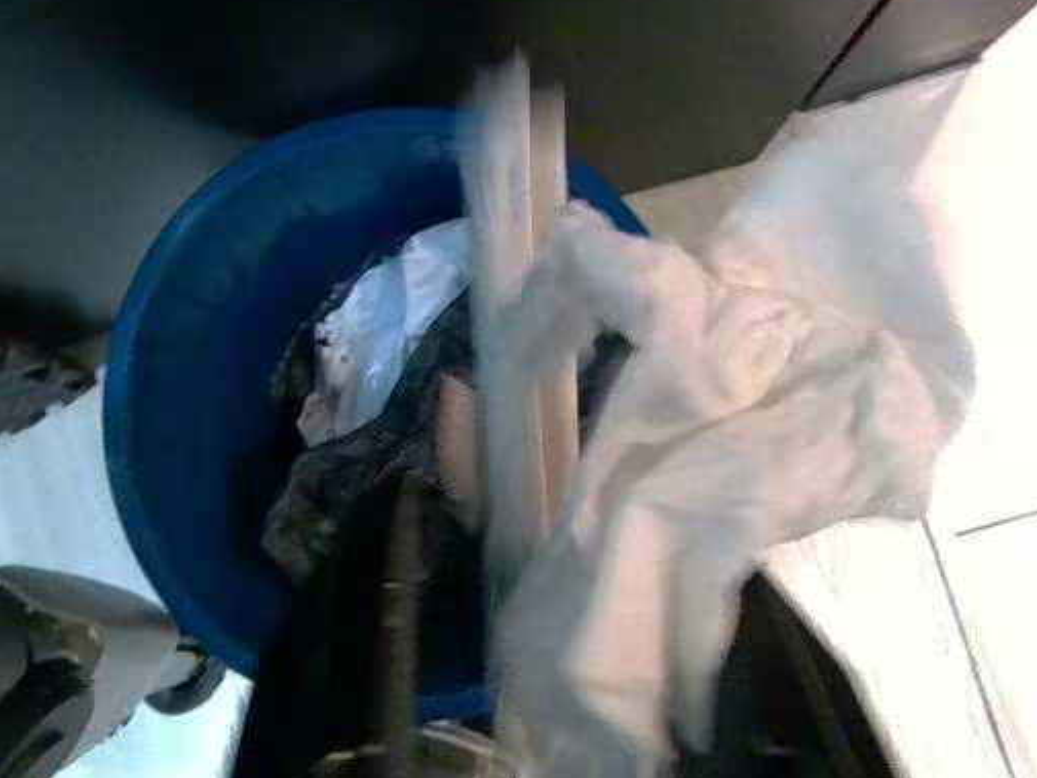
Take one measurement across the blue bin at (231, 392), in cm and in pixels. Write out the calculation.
Actual size ≈ 25.5 cm
Edge pixels: (149, 578), (355, 116)
Size in the image = √((355 - 149)² + (578 - 116)²) = 506 px
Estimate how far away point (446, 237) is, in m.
0.497
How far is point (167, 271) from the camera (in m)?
0.431
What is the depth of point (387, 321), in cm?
53.5
